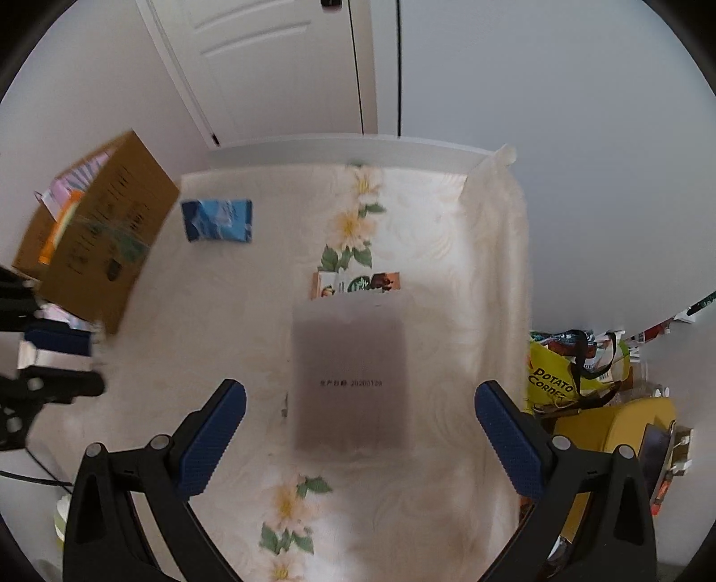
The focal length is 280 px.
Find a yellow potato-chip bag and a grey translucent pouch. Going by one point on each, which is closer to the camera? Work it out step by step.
Yellow potato-chip bag: at (555, 385), depth: about 58.7 cm
Grey translucent pouch: at (349, 376), depth: about 12.6 cm
Comparison: 12.6 < 58.7
Closer: grey translucent pouch
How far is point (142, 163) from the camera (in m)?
0.172
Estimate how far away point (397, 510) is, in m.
0.125
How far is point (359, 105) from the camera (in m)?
0.850
